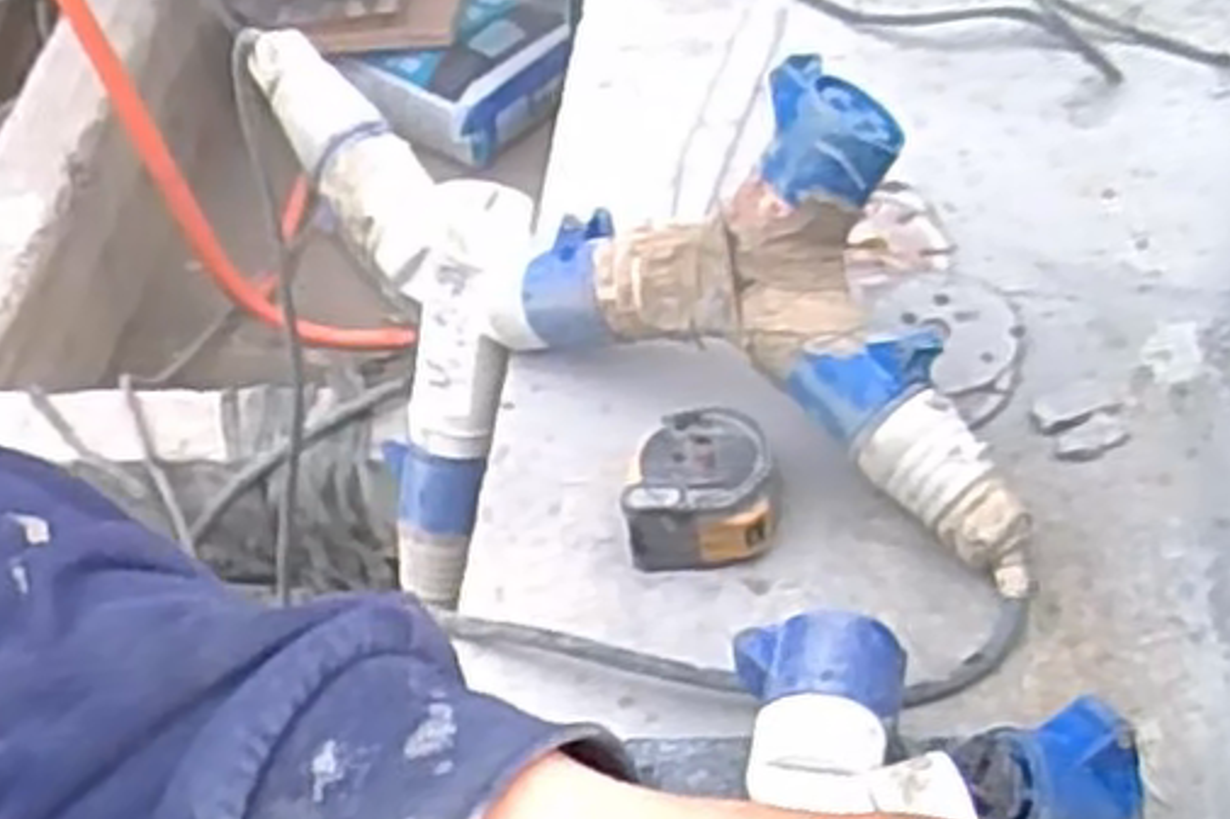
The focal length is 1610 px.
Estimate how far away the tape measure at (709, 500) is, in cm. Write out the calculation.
Edges: (701, 407), (700, 569)
True size: about 7.6 cm
Size in pixels = sqrt((701 - 700)^2 + (569 - 407)^2) = 162 px
Depth = focal length * true size / size in pixels = 1610 * 7.6 / 162 = 75.5 cm
